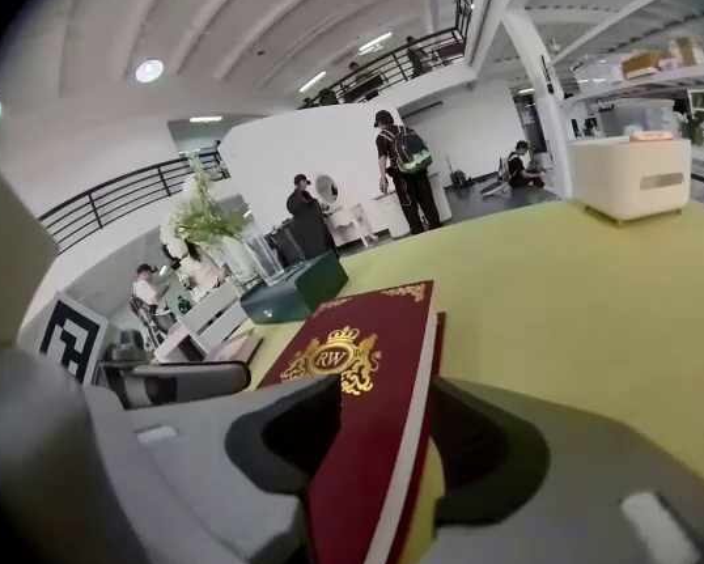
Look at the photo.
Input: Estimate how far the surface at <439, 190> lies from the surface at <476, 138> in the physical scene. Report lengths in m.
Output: 3.04
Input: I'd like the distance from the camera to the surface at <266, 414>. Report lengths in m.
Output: 0.06
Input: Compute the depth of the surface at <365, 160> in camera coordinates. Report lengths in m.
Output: 2.98
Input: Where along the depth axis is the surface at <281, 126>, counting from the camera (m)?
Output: 3.04
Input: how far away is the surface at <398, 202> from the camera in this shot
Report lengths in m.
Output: 2.79
